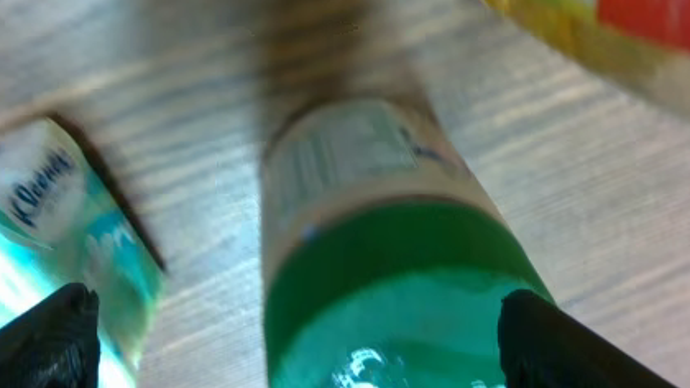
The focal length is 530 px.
Measured perpendicular to the gripper's pointing axis, is the bottle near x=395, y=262 at most 3 cm away?
Answer: Yes.
Someone wants to drag the bottle to the packet. Do they drag it right or left in the picture?
Answer: left
Does a 8 cm forward stroke of the gripper carry the fingertips past the packet?
Answer: Yes.
